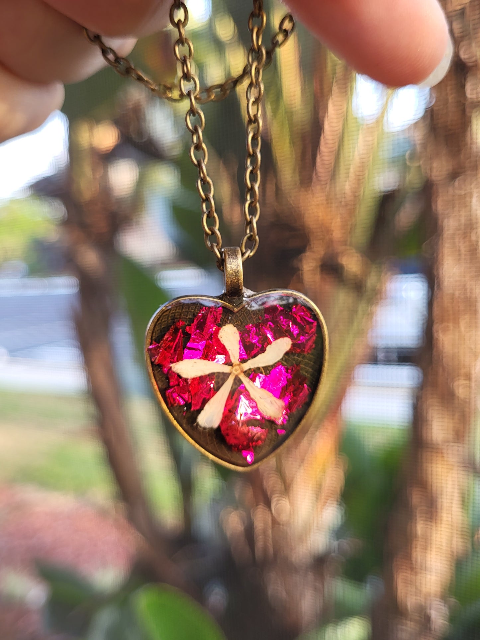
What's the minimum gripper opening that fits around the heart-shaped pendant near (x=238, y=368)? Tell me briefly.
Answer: It measures about 2.7 centimeters.
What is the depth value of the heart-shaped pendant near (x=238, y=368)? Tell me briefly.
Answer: 8.7 centimeters.
